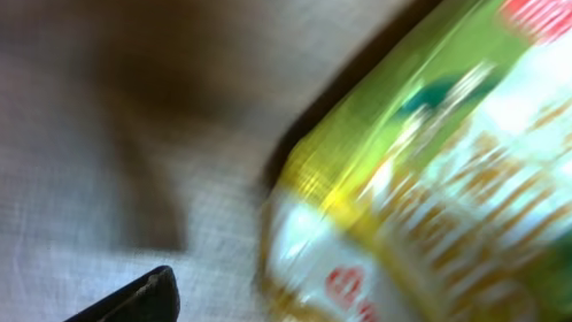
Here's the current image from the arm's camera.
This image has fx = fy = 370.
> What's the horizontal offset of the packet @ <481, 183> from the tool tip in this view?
3.0cm to the right, more or less.
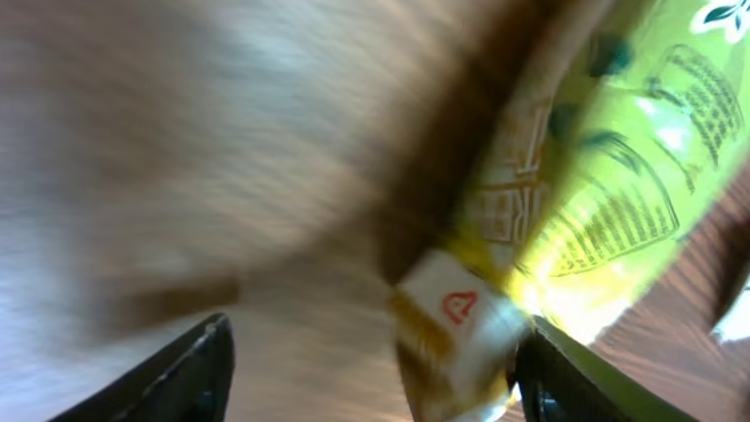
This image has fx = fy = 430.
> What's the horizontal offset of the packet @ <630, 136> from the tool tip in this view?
5.6cm to the right, more or less.
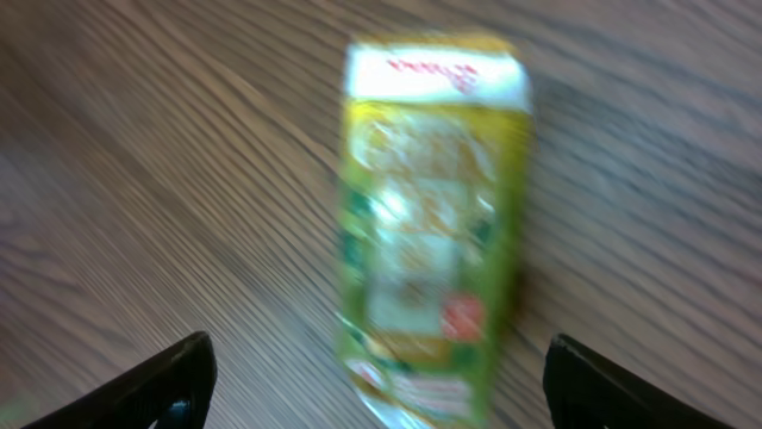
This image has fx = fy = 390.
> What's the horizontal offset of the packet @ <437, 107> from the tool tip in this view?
1.9cm to the right, more or less.
